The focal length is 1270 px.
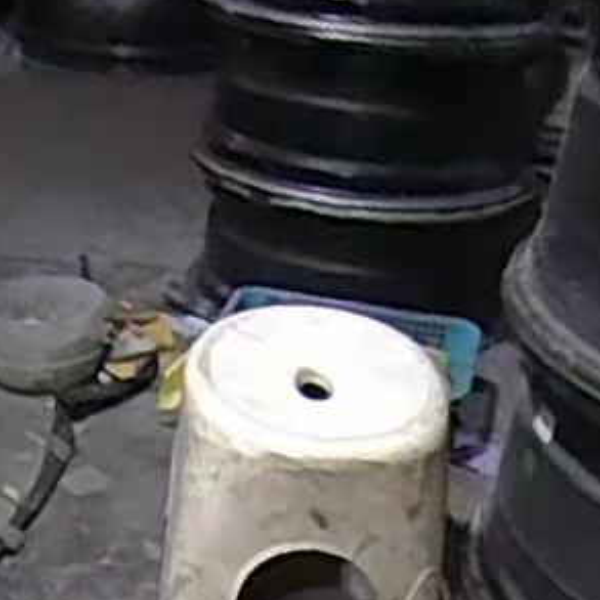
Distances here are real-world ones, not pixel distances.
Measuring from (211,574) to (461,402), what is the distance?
510 millimetres

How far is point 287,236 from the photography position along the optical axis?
147.1cm

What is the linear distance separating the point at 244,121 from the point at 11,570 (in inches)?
23.11

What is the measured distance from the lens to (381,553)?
1.00m

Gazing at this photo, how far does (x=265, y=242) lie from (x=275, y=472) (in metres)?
0.57

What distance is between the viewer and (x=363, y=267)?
1.50 metres

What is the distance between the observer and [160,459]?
130.3 cm

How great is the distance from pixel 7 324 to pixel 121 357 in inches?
5.34

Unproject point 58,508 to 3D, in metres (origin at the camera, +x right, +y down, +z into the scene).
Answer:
(-0.235, 0.203, 1.209)

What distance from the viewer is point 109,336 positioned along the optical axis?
1.47 meters

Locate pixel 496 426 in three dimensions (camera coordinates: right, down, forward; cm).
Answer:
(21.9, 14.3, 144.9)

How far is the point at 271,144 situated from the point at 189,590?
594 mm

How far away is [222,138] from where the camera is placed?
148.0cm

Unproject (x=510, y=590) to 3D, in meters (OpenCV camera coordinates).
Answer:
(0.183, 0.254, 1.119)

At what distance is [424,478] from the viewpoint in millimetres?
1006

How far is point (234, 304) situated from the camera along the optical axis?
1.50 meters

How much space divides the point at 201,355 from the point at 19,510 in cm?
26.5

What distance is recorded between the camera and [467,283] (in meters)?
1.56
